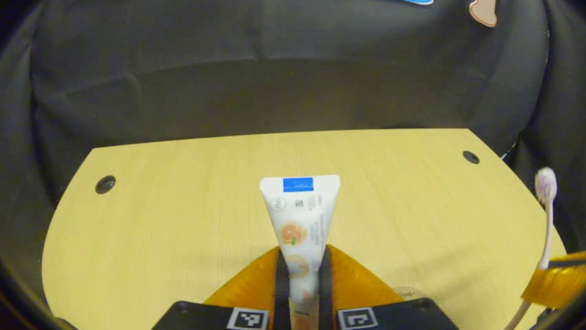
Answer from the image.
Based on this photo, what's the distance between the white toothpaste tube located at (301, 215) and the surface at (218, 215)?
23.9 centimeters

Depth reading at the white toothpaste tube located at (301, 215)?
11.3 centimeters

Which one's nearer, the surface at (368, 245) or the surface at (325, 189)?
the surface at (325, 189)

